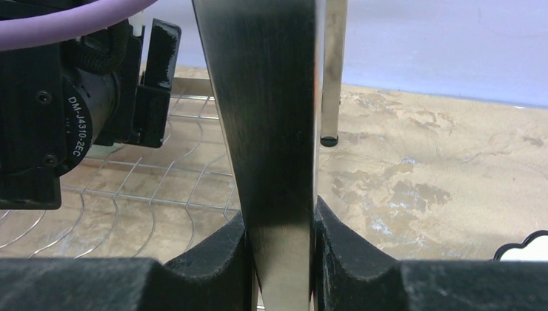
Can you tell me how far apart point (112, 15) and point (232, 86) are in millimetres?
64

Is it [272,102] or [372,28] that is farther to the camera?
[372,28]

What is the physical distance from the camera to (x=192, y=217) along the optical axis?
1.147ft

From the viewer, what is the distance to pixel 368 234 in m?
0.314

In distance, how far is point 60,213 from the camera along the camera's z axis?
37.1cm

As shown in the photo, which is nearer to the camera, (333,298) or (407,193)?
(333,298)

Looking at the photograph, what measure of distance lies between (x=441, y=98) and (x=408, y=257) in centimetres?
26.6

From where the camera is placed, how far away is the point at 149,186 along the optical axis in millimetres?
386

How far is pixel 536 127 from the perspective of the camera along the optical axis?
1.295 ft

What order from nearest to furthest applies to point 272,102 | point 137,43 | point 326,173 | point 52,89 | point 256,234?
point 272,102 → point 256,234 → point 52,89 → point 137,43 → point 326,173

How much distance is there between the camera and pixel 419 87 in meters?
0.485

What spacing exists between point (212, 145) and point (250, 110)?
37.0 centimetres

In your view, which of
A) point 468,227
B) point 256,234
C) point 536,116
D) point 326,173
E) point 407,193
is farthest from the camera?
point 536,116

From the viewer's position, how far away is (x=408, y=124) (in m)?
0.420

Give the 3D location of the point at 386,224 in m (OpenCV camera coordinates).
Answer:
(0.114, 0.070, 0.319)

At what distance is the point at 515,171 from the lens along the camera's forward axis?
1.145 feet

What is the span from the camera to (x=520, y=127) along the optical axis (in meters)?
0.398

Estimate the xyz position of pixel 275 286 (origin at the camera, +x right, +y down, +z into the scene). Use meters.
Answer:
(0.001, 0.047, 0.113)

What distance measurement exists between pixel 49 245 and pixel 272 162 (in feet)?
1.215

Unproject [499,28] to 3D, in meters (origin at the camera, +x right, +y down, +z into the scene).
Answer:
(0.291, -0.163, 0.404)

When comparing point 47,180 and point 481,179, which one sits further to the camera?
point 481,179

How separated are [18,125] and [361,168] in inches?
12.52

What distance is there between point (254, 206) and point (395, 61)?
464 millimetres
